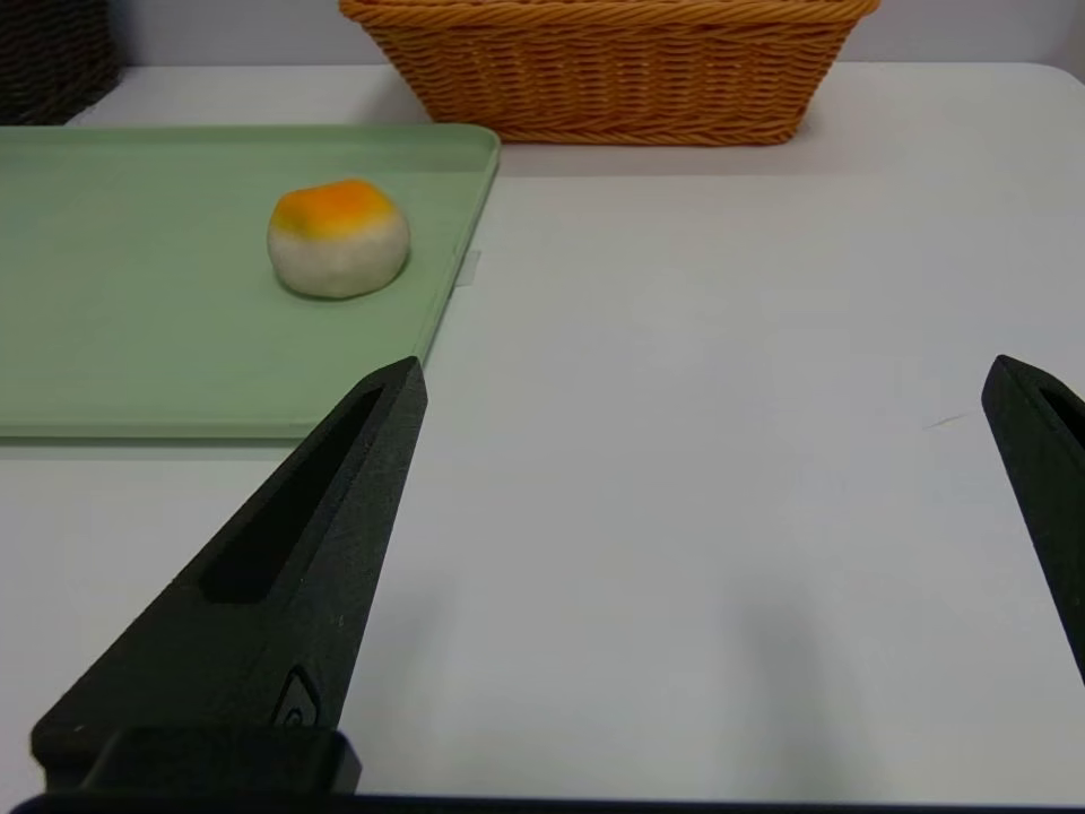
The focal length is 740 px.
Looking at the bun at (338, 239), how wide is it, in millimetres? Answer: About 61 mm
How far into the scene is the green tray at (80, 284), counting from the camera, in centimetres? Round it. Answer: About 34 cm
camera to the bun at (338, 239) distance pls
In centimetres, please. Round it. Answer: About 31 cm
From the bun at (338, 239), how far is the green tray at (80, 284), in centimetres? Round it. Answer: About 14 cm
